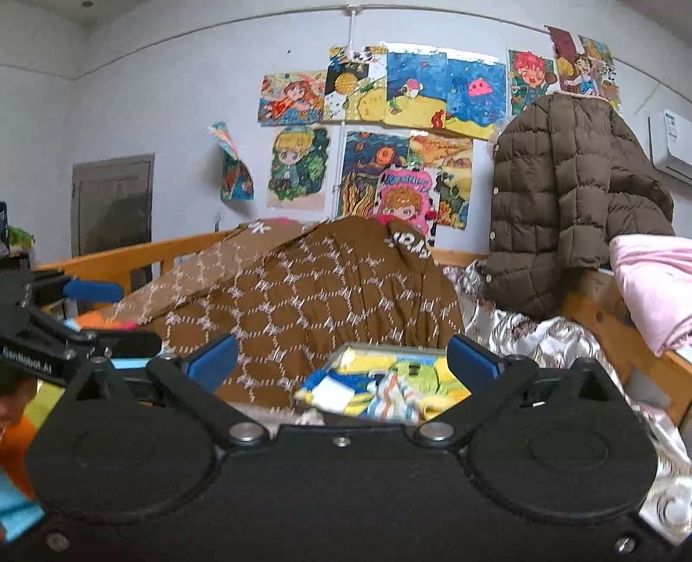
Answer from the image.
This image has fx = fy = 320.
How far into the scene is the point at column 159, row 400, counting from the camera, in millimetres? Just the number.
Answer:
75
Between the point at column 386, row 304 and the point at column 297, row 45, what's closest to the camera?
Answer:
point at column 386, row 304
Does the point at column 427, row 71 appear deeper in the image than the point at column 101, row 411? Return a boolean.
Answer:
True
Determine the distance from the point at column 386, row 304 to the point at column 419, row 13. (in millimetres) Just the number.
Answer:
1381
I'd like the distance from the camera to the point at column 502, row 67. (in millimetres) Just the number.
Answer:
1107
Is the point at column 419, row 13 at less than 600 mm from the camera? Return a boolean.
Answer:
False
